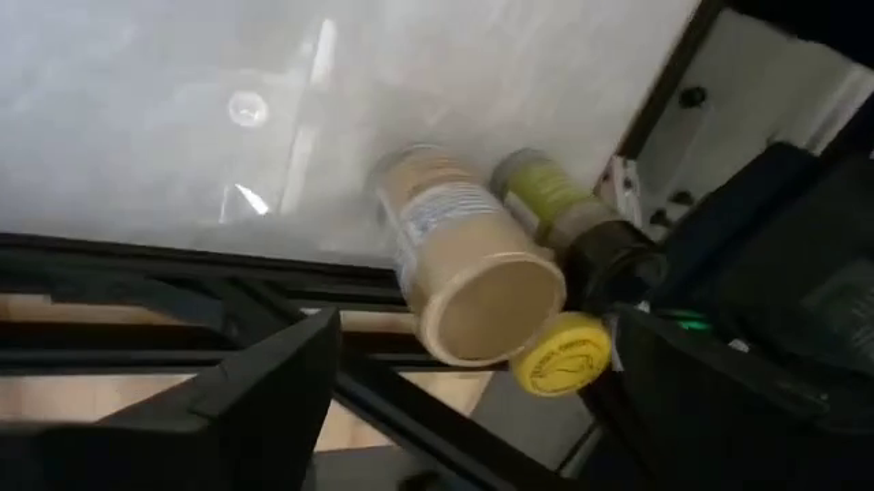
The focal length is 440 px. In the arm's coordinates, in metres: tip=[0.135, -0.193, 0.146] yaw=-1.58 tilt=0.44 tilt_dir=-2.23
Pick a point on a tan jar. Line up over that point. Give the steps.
Tan jar: pixel (464, 278)
Going straight down, the gripper lands at: (356, 127)
Error right in the image ~ 0.015 m
Error up in the image ~ -0.022 m
Image right, in the arm's axes = (cos(yaw), sin(yaw)) = (cos(-1.58), sin(-1.58)) = (-0.009, -1.000)
Image up, in the arm's axes = (-sin(yaw), cos(yaw)) = (1.000, -0.009)
Move = error right * image right + error up * image up = 0.015 * (-0.009, -1.000) + (-0.022) * (1.000, -0.009) = (-0.022, -0.015) m
Target = tip + move = (0.135, -0.193) + (-0.022, -0.015) = (0.113, -0.208) m
Distance to move = sqrt((-0.022)**2 + (-0.015)**2) = 0.027 m
Lined up to begin with (within 0.02 m)? 0.027 >= 0.02, so no
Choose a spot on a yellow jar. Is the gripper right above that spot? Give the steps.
Yellow jar: pixel (553, 347)
Going straight down, the gripper lands at: (356, 127)
Error right in the image ~ 0.062 m
Error up in the image ~ -0.077 m
Image right, in the arm's axes = (cos(yaw), sin(yaw)) = (cos(-1.58), sin(-1.58)) = (-0.009, -1.000)
Image up, in the arm's axes = (-sin(yaw), cos(yaw)) = (1.000, -0.009)
Move = error right * image right + error up * image up = 0.062 * (-0.009, -1.000) + (-0.077) * (1.000, -0.009) = (-0.078, -0.061) m
Target = tip + move = (0.135, -0.193) + (-0.078, -0.061) = (0.057, -0.254) m
Distance to move = sqrt((-0.078)**2 + (-0.061)**2) = 0.099 m
Lined up (within 0.02 m)? 0.099 >= 0.02, so no
